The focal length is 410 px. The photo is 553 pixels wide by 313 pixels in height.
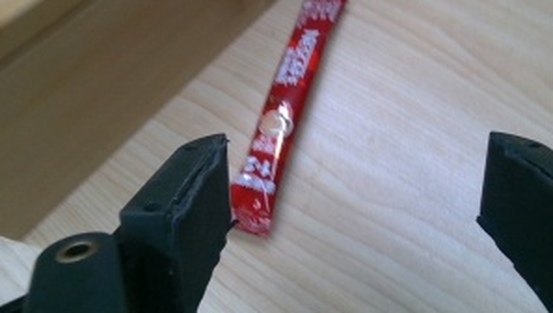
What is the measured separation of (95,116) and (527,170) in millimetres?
178

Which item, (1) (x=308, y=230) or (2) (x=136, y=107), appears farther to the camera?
(2) (x=136, y=107)

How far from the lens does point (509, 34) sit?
0.216 m

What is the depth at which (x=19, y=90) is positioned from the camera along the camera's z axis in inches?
6.25

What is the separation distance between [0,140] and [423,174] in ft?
0.579

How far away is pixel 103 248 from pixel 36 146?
0.133m

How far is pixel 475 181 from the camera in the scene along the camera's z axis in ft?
0.602

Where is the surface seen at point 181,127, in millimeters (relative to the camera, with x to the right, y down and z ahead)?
(-49, -15, 217)

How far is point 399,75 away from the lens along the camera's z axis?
21.4 cm

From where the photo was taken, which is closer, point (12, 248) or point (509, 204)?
point (509, 204)

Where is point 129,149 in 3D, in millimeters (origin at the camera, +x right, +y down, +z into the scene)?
(-74, -4, 216)

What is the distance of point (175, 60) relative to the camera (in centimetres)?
21.2

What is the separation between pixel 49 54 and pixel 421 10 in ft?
0.635

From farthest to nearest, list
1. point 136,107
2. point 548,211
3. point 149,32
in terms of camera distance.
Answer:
point 136,107
point 149,32
point 548,211

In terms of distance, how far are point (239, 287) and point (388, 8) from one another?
0.177 m

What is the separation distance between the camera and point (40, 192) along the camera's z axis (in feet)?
0.637

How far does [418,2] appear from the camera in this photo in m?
0.235

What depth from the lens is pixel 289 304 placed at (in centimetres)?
17.3

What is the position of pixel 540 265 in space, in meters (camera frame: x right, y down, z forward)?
(0.051, 0.021, 0.074)

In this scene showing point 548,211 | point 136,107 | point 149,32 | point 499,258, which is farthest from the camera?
point 136,107

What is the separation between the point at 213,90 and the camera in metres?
0.226

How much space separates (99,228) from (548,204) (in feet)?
0.608

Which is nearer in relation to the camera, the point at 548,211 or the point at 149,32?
the point at 548,211
